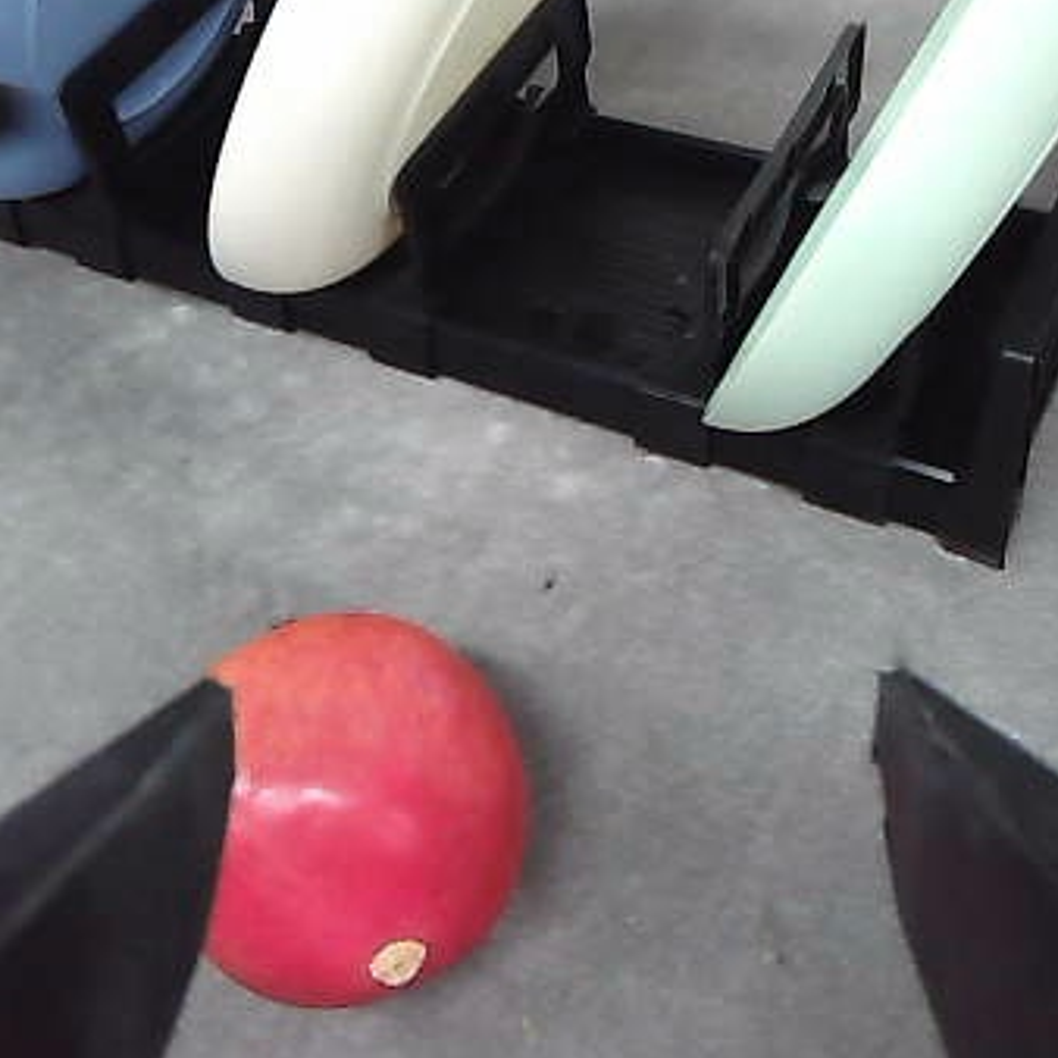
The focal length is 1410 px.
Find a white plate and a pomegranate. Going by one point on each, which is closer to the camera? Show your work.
White plate: at (1012, 57), depth ≈ 25.0 cm
Pomegranate: at (380, 796), depth ≈ 27.6 cm
Comparison: 25.0 < 27.6
Closer to the camera: white plate
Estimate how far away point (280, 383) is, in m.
0.445
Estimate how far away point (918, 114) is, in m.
0.253
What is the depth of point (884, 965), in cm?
30.6
